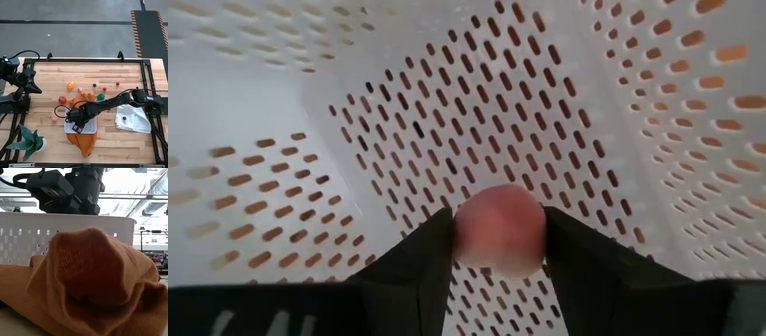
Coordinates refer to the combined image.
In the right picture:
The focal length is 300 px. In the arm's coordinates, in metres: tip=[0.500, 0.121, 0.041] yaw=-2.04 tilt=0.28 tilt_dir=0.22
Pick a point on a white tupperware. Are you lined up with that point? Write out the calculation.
White tupperware: pixel (308, 121)
Where the gripper would land: (502, 219)
Offset right in the image ~ -0.092 m
Offset up in the image ~ 0.036 m
Image right, in the arm's axes = (cos(yaw), sin(yaw)) = (cos(-2.04), sin(-2.04)) = (-0.452, -0.892)
Image up, in the arm's axes = (-sin(yaw), cos(yaw)) = (0.892, -0.452)
Move = offset right * image right + offset up * image up = -0.092 * (-0.452, -0.892) + 0.036 * (0.892, -0.452) = (0.074, 0.066) m
New position = tip + move = (0.500, 0.121) + (0.074, 0.066) = (0.574, 0.187) m
Length of the move = sqrt(0.074**2 + 0.066**2) = 0.099 m
Lined up (within 0.02 m)? 0.099 >= 0.02, so no
